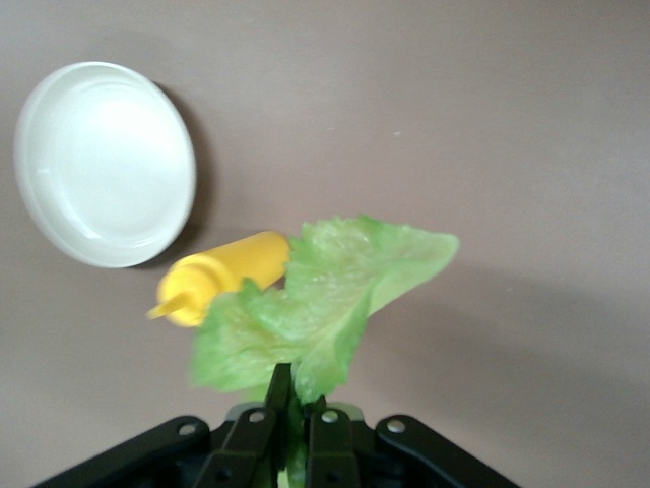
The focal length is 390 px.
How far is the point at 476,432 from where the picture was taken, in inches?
Along the camera's viewing axis, the point at 476,432 is 14.7 in out.

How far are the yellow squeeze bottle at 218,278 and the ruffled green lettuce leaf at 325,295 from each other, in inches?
distance from the yellow squeeze bottle at 218,278 to the ruffled green lettuce leaf at 325,295 is roughly 4.3 in

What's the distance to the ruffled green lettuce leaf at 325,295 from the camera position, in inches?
Seen from the camera, the ruffled green lettuce leaf at 325,295 lies at a depth of 6.5 in.

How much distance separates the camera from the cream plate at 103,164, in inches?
The range from the camera to the cream plate at 103,164 is 15.7 in.

